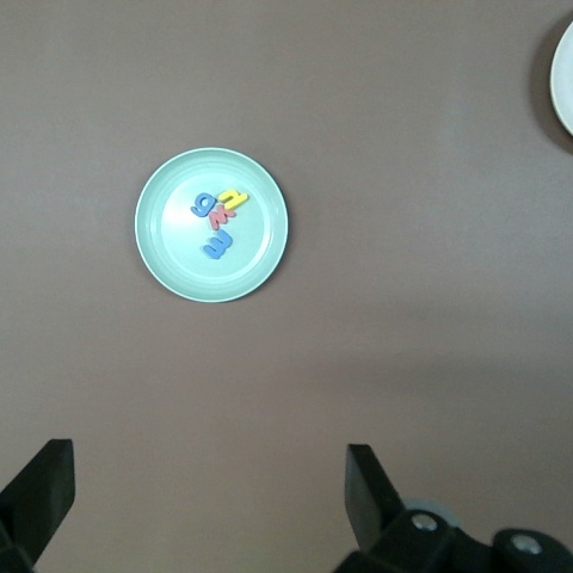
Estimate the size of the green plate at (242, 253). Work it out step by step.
True size ≈ 19.9 cm
Edge pixels: (211, 148), (211, 301)
Size in pixels = 301 − 148 = 153 px
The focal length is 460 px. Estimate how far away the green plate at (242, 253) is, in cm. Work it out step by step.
Distance from the camera = focal length × true size ÷ size in pixels = 460 × 19.9 ÷ 153 = 59.8 cm
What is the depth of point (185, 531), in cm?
67.7
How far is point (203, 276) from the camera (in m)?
0.630
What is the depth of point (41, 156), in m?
0.629
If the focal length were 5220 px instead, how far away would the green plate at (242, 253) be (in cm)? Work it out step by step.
Distance from the camera = focal length × true size ÷ size in pixels = 5220 × 19.9 ÷ 153 = 678.9 cm
